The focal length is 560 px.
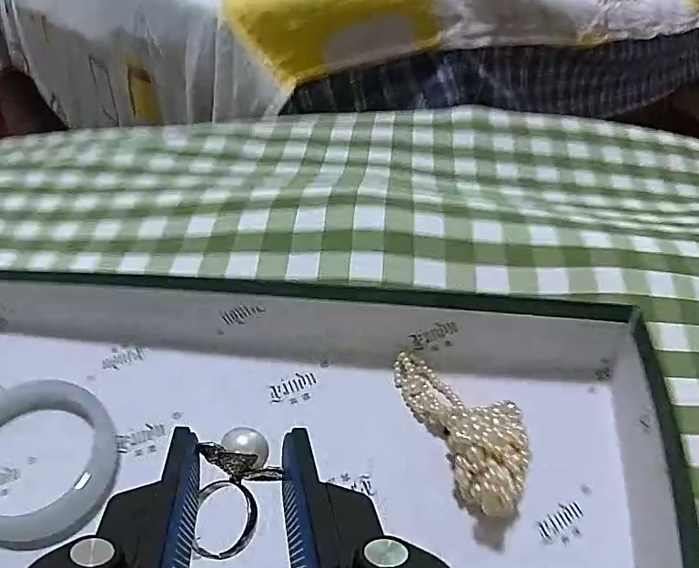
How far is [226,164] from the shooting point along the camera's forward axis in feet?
1.169

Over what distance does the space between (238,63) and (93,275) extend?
279mm

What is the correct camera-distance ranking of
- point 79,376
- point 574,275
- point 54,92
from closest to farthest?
point 79,376, point 574,275, point 54,92

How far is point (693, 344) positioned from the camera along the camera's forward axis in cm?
22.1

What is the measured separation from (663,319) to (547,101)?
54.7cm

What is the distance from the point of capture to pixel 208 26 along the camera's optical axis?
0.424 meters

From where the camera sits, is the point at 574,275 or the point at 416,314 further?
the point at 574,275

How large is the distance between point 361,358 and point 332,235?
2.85 inches

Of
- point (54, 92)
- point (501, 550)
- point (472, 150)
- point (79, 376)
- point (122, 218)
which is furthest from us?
point (54, 92)

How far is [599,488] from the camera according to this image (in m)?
0.173

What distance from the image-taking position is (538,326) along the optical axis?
0.197 m

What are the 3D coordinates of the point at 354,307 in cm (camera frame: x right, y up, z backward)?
(0.2, -0.8, -20.2)

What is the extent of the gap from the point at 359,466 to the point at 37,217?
0.251 meters

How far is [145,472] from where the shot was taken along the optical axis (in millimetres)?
178

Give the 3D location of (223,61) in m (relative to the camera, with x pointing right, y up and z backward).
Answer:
(-0.097, 0.182, -0.424)

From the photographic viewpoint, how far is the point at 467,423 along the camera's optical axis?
6.97 inches

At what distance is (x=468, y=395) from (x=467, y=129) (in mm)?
243

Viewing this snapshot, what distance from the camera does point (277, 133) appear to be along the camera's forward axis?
0.391 meters

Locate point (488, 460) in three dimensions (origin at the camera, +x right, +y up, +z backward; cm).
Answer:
(4.4, -5.3, -16.3)

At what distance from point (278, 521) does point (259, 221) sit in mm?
154

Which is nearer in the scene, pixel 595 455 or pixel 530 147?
pixel 595 455

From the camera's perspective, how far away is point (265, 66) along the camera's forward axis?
0.422 metres

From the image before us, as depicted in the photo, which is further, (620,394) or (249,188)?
(249,188)
